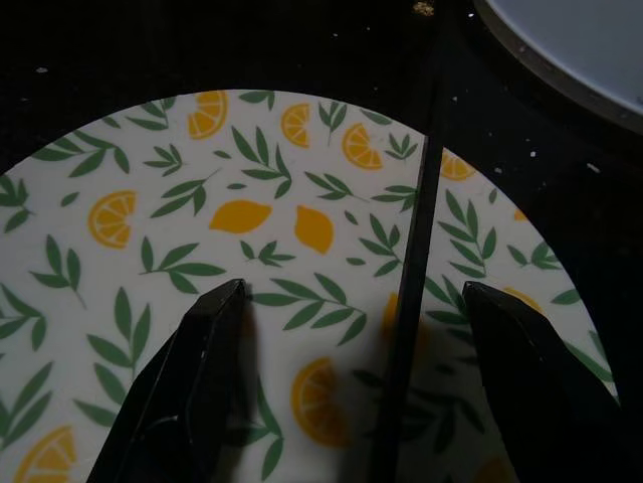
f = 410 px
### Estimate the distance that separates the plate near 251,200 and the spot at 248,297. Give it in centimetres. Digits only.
3.3

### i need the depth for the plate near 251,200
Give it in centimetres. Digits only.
12.9

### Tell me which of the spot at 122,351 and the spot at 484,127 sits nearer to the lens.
spot at 122,351

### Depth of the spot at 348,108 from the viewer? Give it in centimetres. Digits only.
15.4

